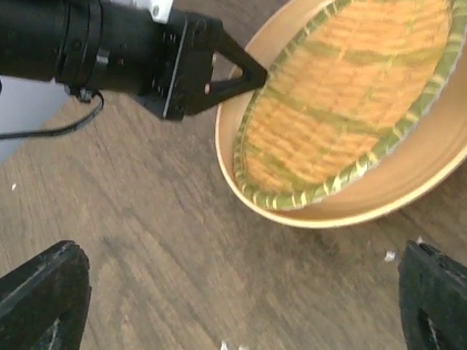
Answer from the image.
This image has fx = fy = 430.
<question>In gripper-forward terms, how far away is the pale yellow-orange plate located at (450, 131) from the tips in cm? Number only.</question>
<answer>13</answer>
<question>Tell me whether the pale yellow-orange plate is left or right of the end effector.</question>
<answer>right</answer>
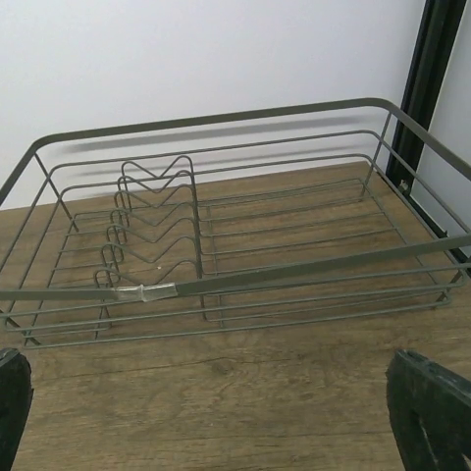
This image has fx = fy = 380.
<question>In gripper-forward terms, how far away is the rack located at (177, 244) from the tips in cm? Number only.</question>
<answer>33</answer>
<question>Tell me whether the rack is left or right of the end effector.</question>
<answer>left</answer>
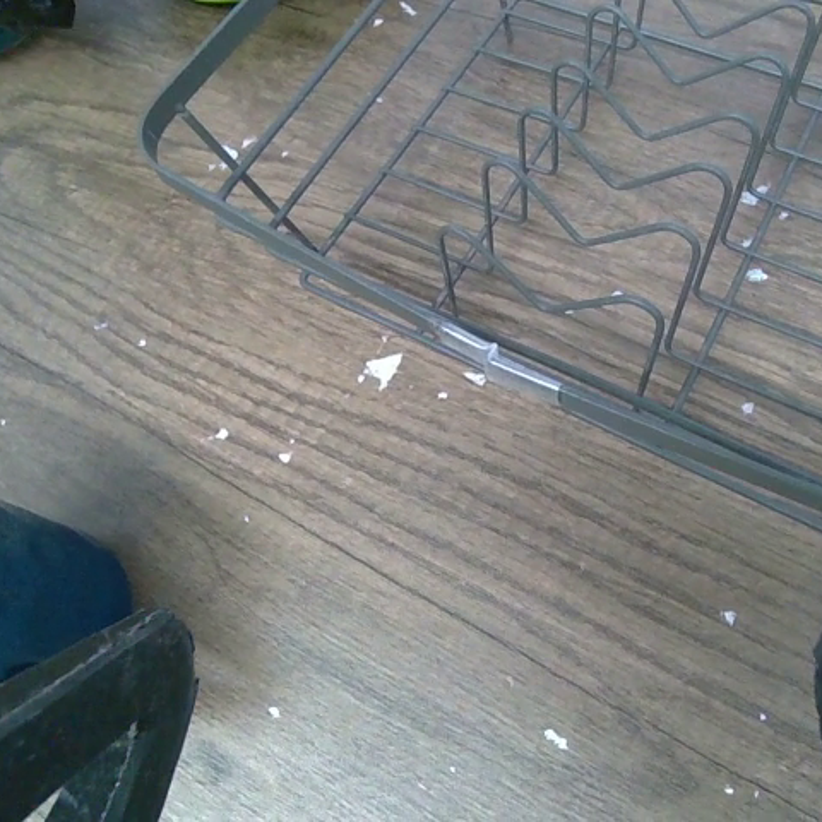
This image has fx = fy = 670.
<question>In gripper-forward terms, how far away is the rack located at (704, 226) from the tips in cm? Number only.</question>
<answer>25</answer>
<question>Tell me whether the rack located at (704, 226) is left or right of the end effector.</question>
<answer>right</answer>
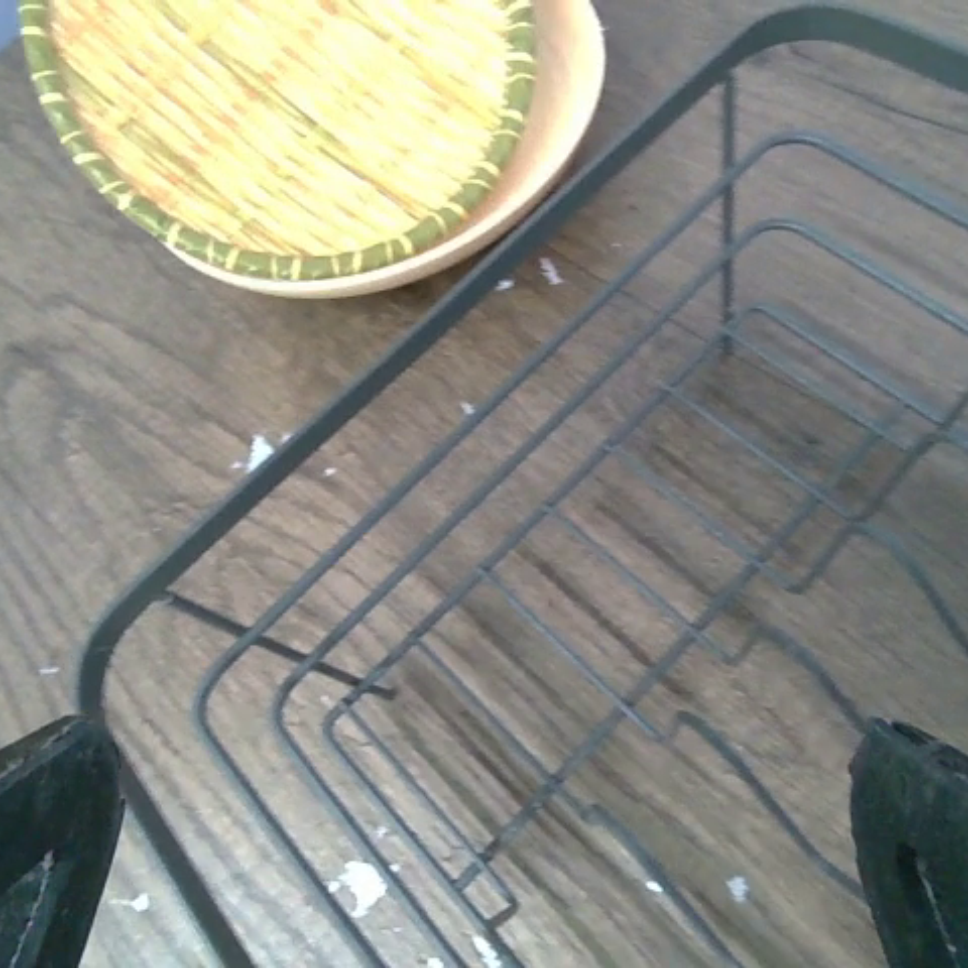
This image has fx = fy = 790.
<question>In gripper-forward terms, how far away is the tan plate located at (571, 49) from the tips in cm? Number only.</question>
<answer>28</answer>
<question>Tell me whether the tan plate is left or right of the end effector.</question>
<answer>right</answer>
